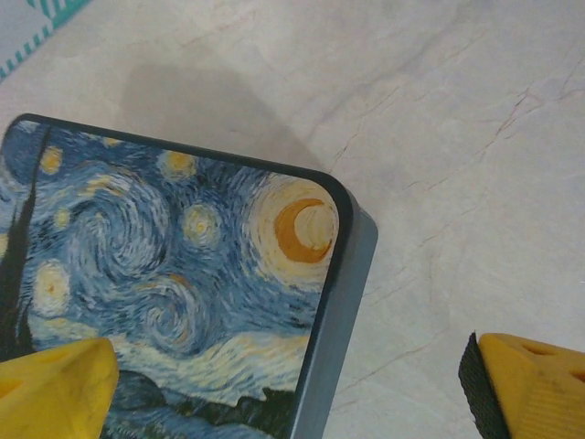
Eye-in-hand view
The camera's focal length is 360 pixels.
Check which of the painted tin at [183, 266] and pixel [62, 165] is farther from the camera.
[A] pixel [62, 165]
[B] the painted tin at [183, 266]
[A]
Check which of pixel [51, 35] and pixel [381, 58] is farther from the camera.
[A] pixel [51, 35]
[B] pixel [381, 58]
[A]
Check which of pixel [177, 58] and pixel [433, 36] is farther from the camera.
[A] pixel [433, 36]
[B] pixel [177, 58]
[B]
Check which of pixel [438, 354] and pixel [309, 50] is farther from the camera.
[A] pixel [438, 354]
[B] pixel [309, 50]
[B]
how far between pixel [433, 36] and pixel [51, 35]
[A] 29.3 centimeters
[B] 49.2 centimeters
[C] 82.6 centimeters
[A]
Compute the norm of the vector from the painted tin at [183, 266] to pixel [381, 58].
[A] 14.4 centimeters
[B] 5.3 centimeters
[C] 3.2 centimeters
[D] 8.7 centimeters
[A]
